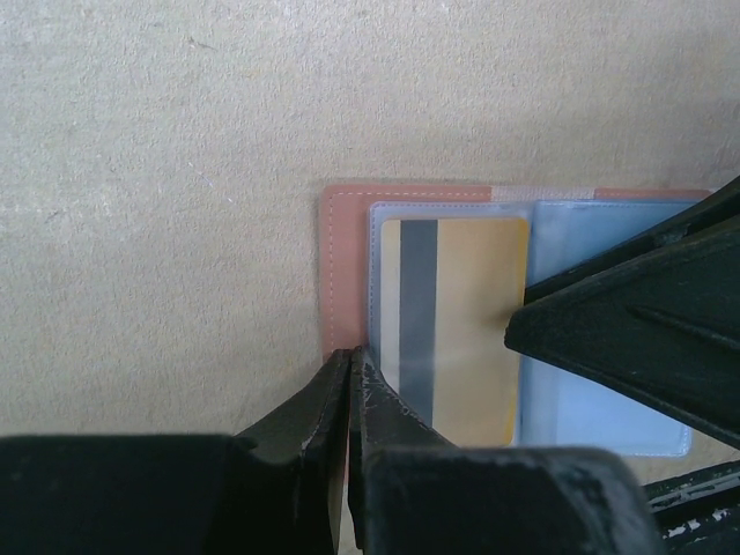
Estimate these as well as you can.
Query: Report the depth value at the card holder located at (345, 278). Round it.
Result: Approximately 15 cm
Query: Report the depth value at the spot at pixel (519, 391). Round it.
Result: Approximately 17 cm
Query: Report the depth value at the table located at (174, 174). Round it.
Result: Approximately 13 cm
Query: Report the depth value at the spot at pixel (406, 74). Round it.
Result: Approximately 14 cm
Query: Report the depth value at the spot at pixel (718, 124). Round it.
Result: Approximately 18 cm
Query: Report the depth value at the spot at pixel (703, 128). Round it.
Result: Approximately 18 cm
